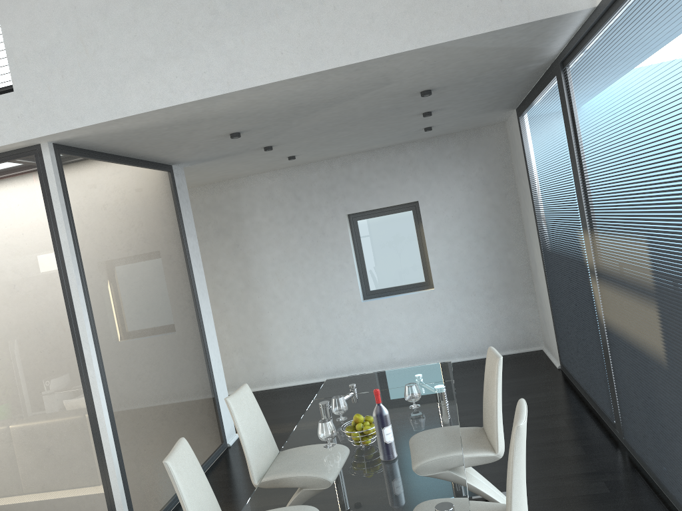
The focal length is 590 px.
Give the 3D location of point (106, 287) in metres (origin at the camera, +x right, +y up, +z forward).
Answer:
(-1.62, -0.22, 4.08)

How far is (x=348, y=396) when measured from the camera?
3.87m

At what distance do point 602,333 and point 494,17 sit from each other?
2303 mm

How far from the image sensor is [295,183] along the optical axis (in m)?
7.30

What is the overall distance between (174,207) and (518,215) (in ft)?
12.8

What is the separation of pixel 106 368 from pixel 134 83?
72.7 inches

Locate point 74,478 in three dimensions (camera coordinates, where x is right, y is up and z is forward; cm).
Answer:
(-174, -146, 385)

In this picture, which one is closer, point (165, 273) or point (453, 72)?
point (453, 72)

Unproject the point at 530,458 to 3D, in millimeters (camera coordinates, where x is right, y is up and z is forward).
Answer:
(1325, -1423, 4131)

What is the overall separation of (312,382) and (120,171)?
12.8 feet

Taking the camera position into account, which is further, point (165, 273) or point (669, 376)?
point (165, 273)

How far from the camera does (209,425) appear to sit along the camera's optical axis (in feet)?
17.4

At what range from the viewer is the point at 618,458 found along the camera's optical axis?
12.8 ft

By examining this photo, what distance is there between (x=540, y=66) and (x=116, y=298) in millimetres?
3426

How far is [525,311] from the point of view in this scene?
275 inches

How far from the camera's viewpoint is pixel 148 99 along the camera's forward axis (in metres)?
3.43

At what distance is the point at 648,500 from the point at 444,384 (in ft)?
4.20

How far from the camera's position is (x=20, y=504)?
393 cm

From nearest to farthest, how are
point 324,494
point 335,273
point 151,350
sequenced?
point 324,494, point 151,350, point 335,273

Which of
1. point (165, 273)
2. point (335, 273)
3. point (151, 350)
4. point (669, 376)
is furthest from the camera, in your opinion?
point (335, 273)

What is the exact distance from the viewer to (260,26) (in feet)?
10.8

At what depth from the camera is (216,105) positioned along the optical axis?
3.59 m

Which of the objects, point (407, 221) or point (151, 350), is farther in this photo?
point (407, 221)
